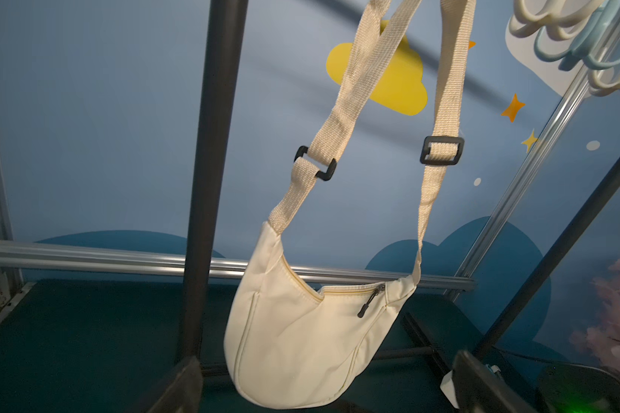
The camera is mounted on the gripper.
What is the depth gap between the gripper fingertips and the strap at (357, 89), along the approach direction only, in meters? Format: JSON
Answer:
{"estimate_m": 0.15}
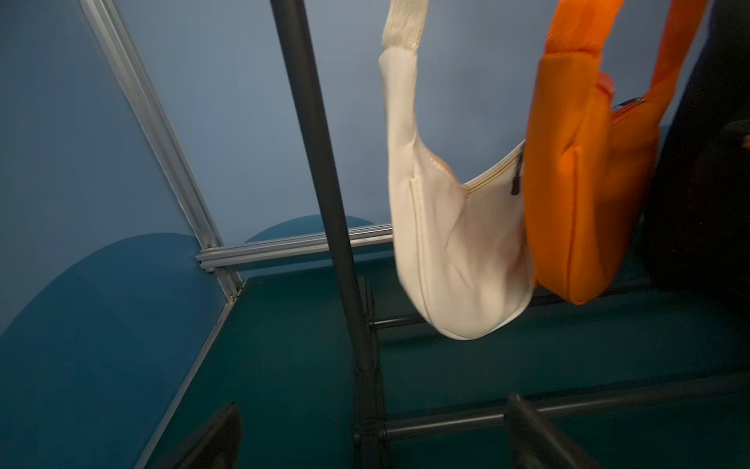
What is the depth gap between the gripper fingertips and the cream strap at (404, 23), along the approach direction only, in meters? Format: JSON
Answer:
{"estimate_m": 0.10}
